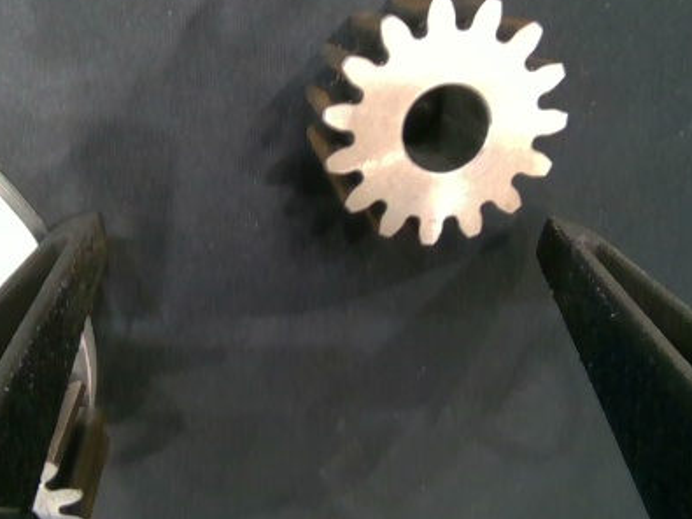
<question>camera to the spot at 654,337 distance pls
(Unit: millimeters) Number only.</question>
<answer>96</answer>
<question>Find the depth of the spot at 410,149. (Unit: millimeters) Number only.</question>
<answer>116</answer>
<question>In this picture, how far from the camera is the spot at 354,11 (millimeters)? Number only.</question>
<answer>105</answer>
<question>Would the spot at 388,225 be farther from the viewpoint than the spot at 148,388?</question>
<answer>no</answer>
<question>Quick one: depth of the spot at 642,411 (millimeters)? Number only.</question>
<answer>97</answer>
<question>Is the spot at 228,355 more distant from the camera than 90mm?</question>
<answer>yes</answer>
